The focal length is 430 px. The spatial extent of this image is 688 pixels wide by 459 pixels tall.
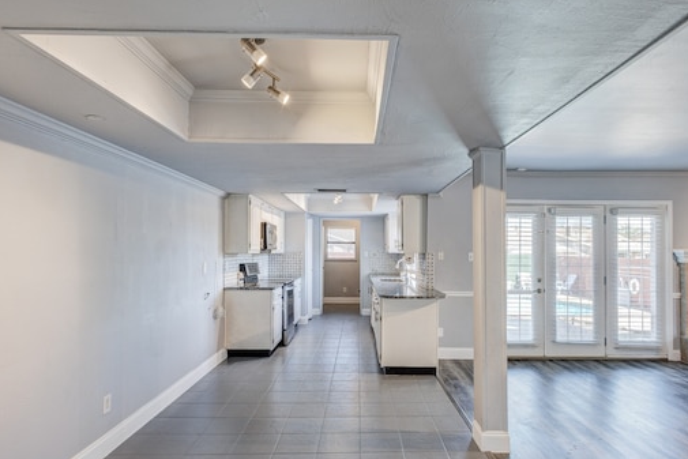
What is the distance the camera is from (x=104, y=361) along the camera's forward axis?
3.02m

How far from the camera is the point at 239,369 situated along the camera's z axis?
510 centimetres

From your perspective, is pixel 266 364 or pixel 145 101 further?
pixel 266 364

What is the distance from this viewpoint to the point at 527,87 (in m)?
1.97

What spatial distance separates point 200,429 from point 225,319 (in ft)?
7.71

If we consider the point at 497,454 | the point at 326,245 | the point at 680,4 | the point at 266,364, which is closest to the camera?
the point at 680,4

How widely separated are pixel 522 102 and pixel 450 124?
0.47m

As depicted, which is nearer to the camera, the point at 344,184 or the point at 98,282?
the point at 98,282

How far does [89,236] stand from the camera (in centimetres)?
290

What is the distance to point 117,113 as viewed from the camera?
7.89ft

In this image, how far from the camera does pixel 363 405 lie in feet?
12.6

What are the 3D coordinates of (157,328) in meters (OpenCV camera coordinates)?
(-1.63, 0.88, 3.83)

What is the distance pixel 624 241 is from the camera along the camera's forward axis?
5.32m

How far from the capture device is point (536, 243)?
17.8ft

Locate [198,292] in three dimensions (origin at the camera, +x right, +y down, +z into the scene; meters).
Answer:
(-1.60, 0.70, 4.80)

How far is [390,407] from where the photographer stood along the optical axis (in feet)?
12.4

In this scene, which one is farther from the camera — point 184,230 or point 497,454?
point 184,230

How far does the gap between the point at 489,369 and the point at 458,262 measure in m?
2.70

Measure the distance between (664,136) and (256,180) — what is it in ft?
13.0

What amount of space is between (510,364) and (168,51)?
192 inches

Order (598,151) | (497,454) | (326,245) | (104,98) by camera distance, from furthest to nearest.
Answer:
(326,245) > (598,151) > (497,454) > (104,98)

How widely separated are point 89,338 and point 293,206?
4.63 m

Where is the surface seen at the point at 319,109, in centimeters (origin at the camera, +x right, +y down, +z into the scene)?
(-16, -83, 301)
